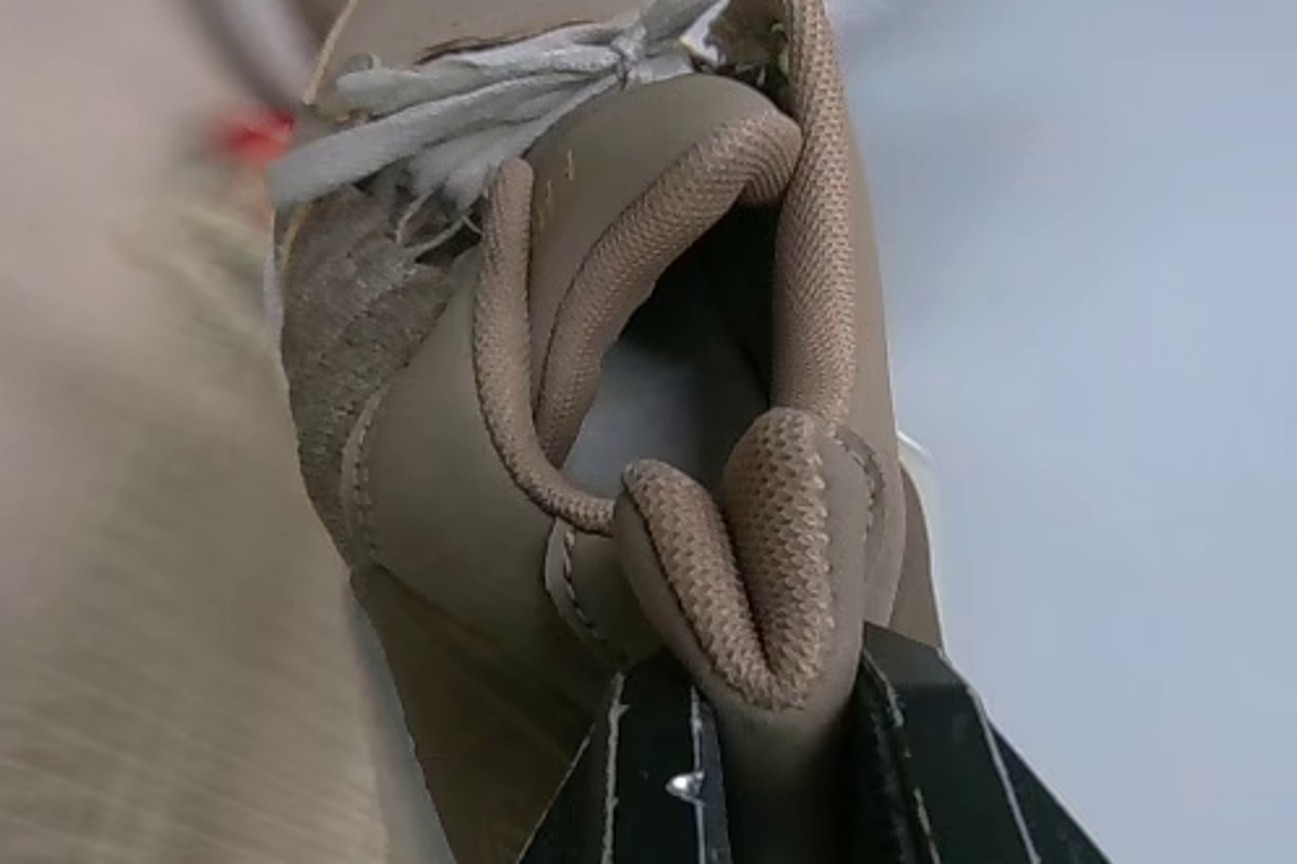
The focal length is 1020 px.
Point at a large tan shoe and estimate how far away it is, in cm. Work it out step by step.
Location: (580, 267)
Opposite edges: (336, 544), (897, 447)
Span in pixels = sqrt((897 - 336)**2 + (544 - 447)**2) = 569 px
Physical span ~ 6.2 cm
Depth = focal length * physical span / span in pixels = 1020 * 6.2 / 569 = 11.1 cm
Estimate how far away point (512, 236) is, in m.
0.107
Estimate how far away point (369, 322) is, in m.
0.126
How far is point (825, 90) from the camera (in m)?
0.106
